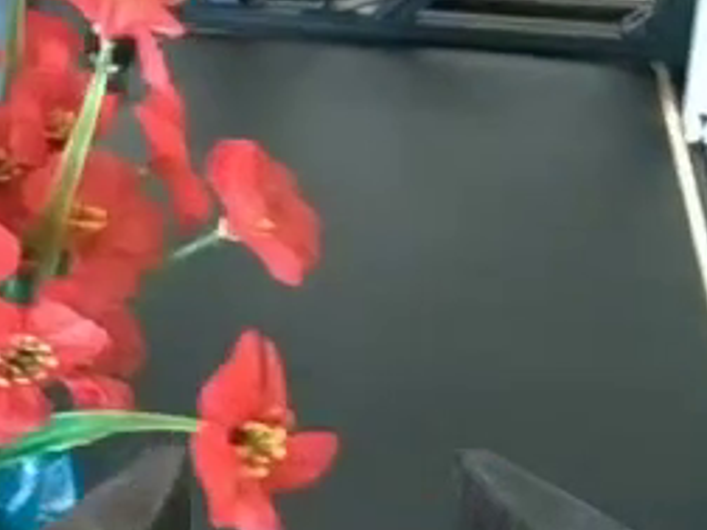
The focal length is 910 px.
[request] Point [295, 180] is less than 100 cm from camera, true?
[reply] yep
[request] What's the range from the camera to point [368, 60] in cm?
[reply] Maybe 76.9 cm.
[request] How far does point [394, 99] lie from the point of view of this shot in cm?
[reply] 72.7 cm or so.
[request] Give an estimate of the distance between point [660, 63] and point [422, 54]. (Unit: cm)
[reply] roughly 18.8 cm
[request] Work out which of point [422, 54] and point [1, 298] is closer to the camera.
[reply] It looks like point [1, 298] is nearer.
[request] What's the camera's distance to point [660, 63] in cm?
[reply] Somewhere near 77.1 cm.
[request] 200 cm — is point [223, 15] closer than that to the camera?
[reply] yep
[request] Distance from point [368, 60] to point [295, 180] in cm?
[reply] It comes to 17.6 cm.
